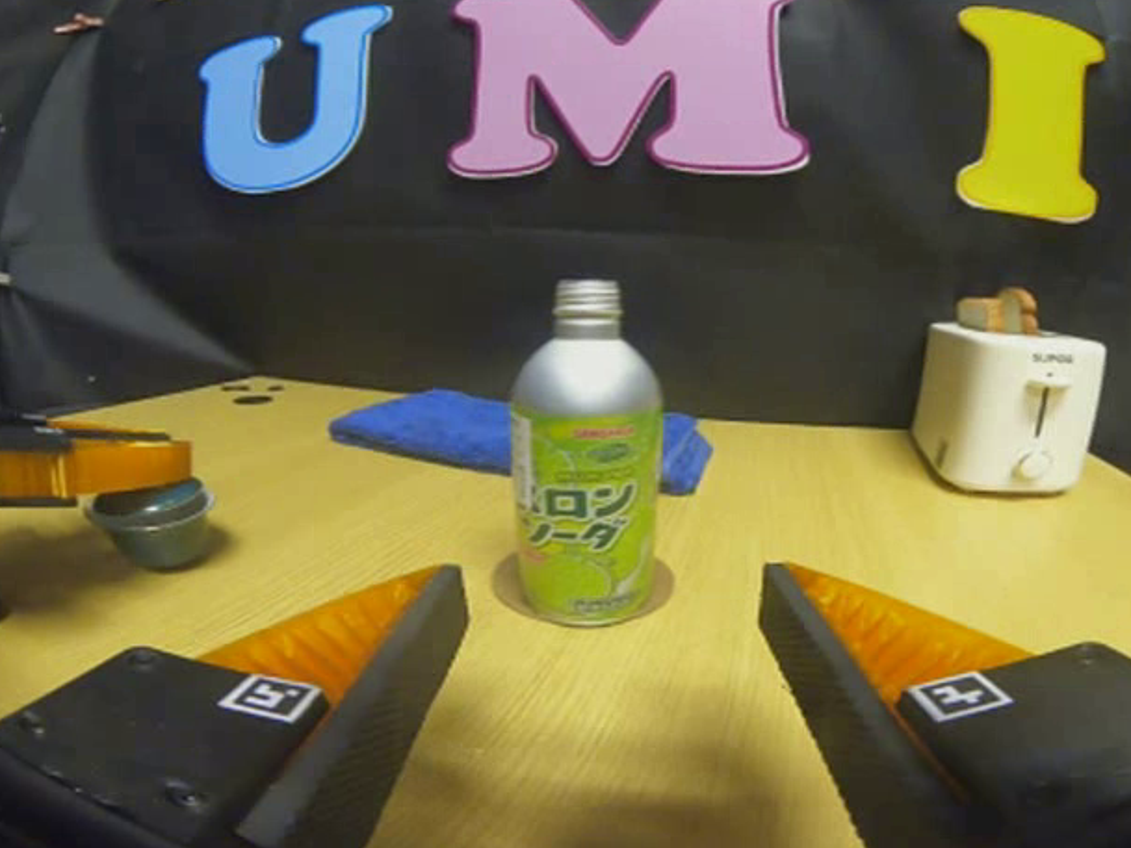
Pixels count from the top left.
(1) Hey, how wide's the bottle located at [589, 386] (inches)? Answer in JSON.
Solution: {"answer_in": 2.4}
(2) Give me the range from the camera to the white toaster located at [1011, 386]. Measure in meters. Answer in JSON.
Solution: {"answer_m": 0.382}
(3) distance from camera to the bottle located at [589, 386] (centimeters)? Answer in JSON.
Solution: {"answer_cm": 23.8}
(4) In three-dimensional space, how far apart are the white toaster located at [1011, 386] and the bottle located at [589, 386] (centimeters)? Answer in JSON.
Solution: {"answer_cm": 34.3}
